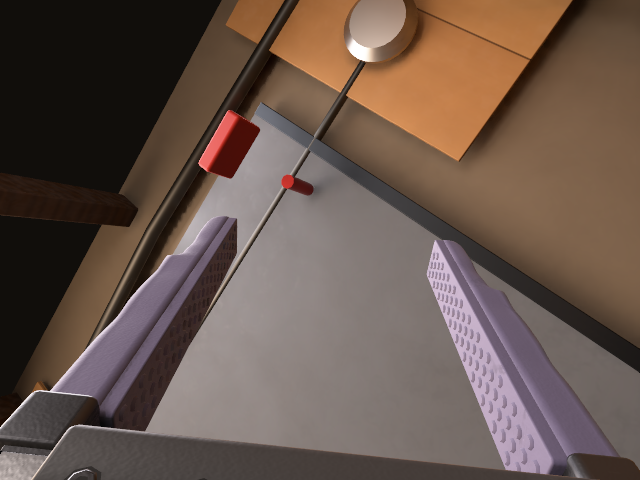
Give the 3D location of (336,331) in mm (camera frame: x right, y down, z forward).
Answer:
(54, 301, 1319)

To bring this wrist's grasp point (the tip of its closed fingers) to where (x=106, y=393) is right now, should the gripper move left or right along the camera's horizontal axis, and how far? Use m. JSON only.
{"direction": "left", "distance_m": 0.047}

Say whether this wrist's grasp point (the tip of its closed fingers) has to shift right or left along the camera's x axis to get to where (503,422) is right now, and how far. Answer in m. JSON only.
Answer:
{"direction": "right", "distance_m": 0.036}

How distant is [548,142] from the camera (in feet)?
3.831

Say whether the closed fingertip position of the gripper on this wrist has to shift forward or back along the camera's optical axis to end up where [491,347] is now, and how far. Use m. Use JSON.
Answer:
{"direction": "back", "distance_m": 0.065}

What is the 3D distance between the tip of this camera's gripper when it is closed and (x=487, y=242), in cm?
116.5

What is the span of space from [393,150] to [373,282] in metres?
0.447

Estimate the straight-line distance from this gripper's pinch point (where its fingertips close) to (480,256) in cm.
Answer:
108.8

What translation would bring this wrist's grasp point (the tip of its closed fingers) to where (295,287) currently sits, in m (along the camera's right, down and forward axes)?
(-0.090, 0.161, 1.217)

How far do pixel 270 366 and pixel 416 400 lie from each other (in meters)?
0.507

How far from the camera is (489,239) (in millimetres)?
1217

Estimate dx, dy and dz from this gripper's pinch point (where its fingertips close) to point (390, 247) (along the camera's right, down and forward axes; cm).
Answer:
(21.6, 2.1, 109.5)

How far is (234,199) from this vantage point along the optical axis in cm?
150.0

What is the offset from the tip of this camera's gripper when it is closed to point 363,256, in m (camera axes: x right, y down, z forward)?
(0.135, 0.051, 1.127)

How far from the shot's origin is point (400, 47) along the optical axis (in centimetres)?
123.4

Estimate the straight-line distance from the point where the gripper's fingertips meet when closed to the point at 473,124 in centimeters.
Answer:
116.2

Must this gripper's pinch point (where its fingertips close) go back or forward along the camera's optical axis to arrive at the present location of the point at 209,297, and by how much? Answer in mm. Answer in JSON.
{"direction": "back", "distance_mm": 35}

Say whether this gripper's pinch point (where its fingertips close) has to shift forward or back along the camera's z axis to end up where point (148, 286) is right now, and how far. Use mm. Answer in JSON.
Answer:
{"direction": "back", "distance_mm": 57}

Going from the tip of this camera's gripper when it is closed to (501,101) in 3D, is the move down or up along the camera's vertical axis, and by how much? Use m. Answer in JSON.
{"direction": "up", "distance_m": 0.404}

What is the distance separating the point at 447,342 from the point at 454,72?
810mm
